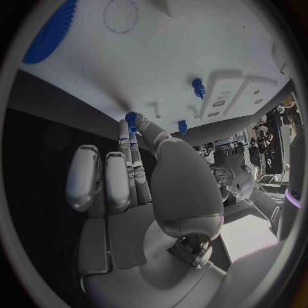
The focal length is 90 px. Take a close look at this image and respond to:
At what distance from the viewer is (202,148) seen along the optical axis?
152.5cm

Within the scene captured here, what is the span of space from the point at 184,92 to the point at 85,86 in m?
0.130

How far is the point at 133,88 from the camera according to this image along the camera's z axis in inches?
3.67

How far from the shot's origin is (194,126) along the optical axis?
0.234 m

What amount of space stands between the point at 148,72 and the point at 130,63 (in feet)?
0.069

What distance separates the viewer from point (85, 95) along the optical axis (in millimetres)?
80

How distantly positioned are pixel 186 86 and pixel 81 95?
0.137 meters

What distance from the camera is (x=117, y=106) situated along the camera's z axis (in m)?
0.118

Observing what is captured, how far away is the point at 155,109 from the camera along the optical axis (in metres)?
0.127

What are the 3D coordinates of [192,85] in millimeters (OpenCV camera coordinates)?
(55, -73, 94)

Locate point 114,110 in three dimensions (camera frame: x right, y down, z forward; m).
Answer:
(-0.059, -0.056, 0.126)

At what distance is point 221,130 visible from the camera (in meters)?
0.313

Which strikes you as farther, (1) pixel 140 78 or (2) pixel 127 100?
(2) pixel 127 100

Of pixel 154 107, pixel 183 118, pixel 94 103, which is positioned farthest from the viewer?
pixel 183 118

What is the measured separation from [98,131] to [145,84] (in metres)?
0.154

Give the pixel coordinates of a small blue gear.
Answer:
[131,119]

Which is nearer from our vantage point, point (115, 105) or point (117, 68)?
point (117, 68)

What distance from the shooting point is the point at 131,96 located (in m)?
0.106
